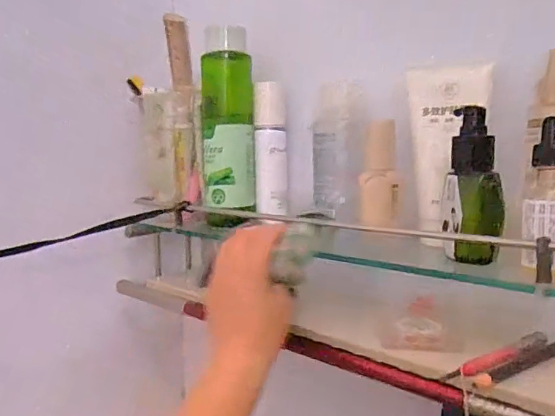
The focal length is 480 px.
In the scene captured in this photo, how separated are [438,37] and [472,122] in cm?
12.5

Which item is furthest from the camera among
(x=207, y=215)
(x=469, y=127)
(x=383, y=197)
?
(x=207, y=215)

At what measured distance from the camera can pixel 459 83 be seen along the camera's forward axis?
1.330 feet

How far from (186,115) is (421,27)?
269 mm

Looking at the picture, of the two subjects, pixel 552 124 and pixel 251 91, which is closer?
pixel 552 124

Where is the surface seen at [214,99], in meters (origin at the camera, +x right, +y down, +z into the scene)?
(-0.071, -0.122, 0.538)

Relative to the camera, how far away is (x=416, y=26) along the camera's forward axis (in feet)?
1.48

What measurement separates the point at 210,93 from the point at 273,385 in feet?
1.25

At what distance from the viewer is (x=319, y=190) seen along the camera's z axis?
0.46 meters

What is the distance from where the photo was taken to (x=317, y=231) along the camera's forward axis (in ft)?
1.36

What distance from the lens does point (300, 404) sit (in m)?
0.63

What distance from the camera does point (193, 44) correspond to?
527 millimetres

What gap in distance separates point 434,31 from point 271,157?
209 millimetres

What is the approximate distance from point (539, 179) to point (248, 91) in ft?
1.05

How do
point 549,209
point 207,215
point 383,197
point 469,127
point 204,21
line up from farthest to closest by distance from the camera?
point 207,215 > point 204,21 > point 383,197 > point 469,127 > point 549,209

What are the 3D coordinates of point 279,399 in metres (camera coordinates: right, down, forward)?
(0.002, 0.253, 0.632)

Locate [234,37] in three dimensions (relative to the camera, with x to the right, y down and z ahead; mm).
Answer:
(-47, -186, 523)

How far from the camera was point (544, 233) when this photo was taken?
1.004 ft

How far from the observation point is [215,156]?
0.52m

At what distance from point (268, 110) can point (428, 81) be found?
18.6cm

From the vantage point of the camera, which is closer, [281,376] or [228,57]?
[228,57]

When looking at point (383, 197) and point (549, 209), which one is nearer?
point (549, 209)

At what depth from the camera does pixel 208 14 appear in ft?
1.69
